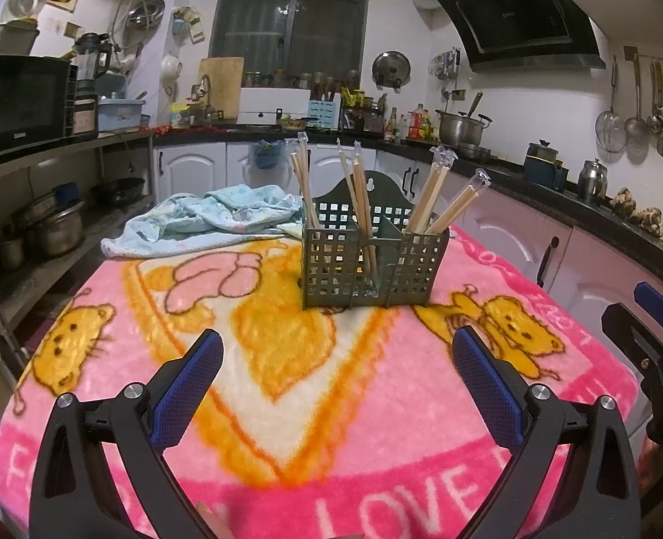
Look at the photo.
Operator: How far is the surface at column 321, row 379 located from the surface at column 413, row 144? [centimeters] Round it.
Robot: 123 centimeters
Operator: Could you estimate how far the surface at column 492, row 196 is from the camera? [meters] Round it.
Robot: 0.67 meters
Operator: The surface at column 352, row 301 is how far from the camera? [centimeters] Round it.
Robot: 35 centimeters
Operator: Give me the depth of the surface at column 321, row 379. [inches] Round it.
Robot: 10 inches
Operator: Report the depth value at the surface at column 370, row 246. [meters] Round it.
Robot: 0.32 meters
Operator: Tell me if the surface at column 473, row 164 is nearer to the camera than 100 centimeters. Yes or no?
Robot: Yes
